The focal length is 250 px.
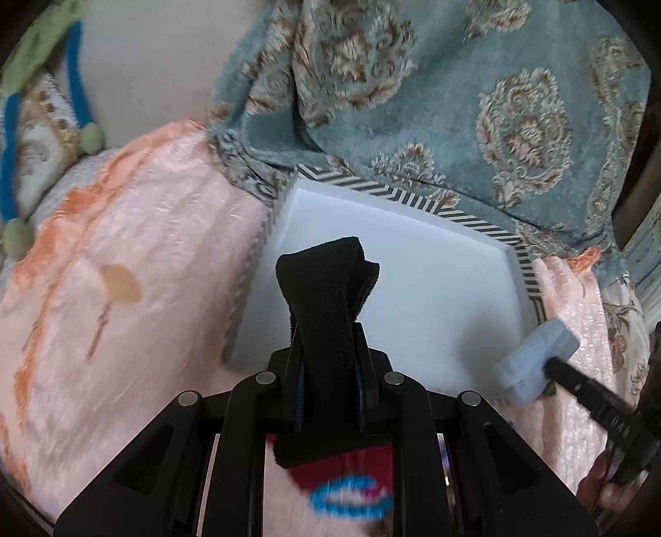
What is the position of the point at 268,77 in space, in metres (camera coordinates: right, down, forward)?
(-0.072, -0.238, 0.241)

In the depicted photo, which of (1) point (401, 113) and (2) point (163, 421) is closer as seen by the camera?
(2) point (163, 421)

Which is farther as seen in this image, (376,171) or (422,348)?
(376,171)

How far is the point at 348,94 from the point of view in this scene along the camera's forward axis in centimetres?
28.6

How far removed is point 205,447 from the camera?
2.23 inches

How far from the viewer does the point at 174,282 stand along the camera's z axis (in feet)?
0.69

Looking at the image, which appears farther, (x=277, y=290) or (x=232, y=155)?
(x=232, y=155)

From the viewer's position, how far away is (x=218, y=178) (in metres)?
0.30

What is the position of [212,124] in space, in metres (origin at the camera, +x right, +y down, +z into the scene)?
(-0.150, -0.192, 0.271)

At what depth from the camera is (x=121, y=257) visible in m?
0.21

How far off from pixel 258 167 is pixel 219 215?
84 mm

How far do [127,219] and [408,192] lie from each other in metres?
0.34

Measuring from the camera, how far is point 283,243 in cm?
25.4

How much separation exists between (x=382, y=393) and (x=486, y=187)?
374mm

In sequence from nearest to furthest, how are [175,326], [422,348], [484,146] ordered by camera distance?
[175,326]
[422,348]
[484,146]

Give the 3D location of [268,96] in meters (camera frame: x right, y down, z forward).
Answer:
(-0.072, -0.216, 0.258)

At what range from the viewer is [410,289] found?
0.25m

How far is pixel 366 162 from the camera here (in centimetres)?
32.9

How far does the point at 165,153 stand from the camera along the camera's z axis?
291 mm

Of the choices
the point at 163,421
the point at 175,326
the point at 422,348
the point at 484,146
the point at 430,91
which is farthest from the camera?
the point at 484,146

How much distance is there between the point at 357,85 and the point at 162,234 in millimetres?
308

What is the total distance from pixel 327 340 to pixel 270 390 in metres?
0.03

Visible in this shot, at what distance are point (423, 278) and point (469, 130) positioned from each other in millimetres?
231
